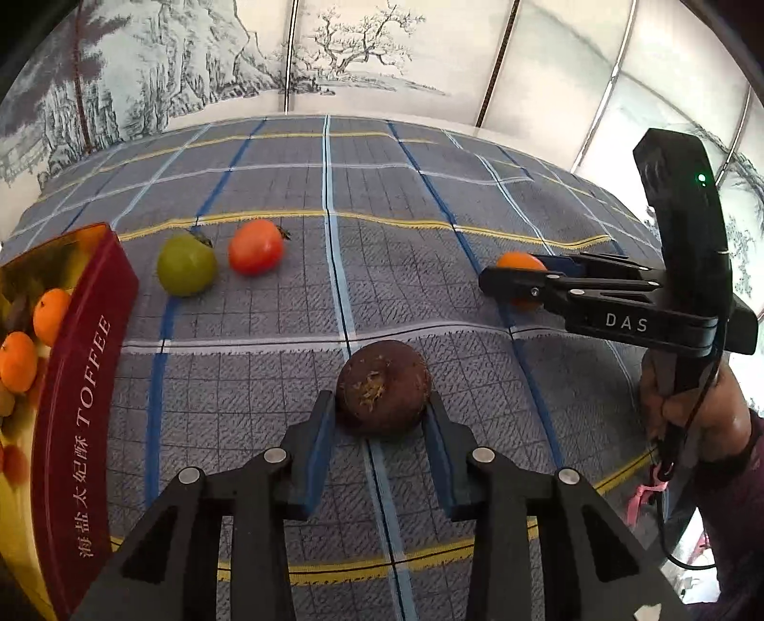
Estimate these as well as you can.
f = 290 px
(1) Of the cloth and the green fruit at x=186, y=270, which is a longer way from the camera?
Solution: The cloth
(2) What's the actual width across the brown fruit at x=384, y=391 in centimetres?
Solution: 3.6 cm
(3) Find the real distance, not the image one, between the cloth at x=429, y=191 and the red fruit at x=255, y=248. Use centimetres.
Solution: 18.8 cm
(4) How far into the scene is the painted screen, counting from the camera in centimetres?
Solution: 47.2 cm
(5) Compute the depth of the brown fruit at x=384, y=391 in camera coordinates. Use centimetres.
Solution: 10.8 cm
